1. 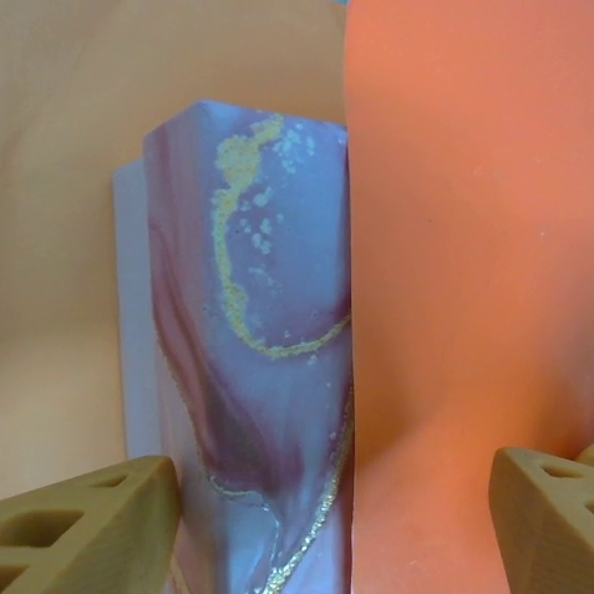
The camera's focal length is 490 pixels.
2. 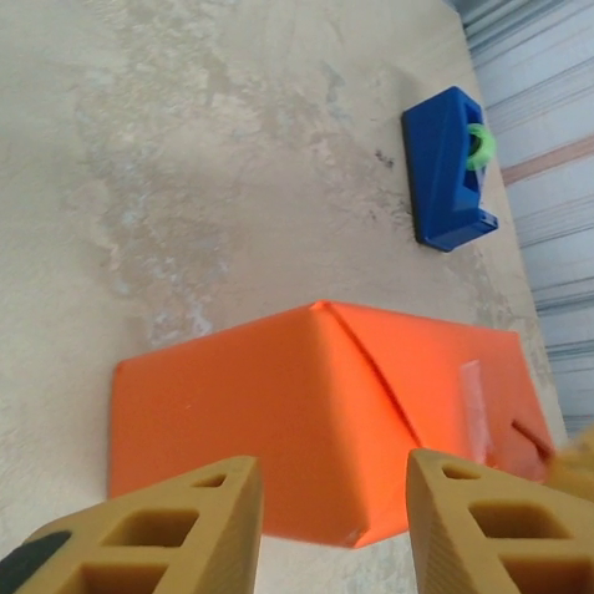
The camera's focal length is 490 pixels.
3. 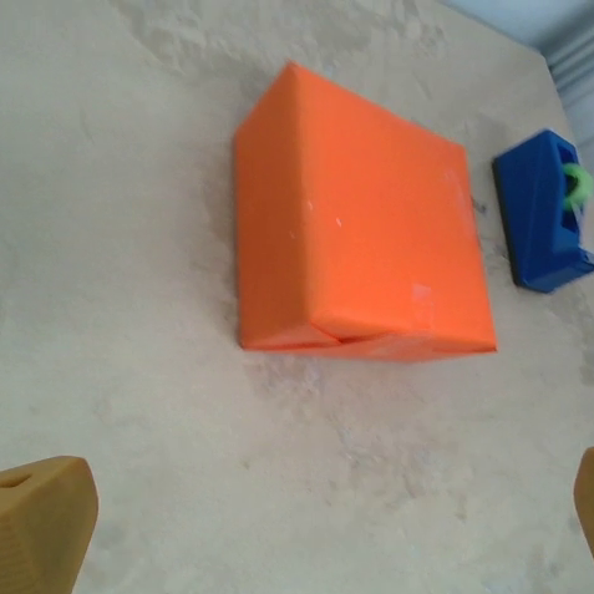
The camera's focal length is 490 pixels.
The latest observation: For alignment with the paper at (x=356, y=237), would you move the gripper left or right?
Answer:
Right
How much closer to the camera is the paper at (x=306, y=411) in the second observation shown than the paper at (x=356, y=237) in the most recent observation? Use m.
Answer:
0.110 meters
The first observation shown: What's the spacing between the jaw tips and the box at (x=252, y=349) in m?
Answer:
0.030 meters
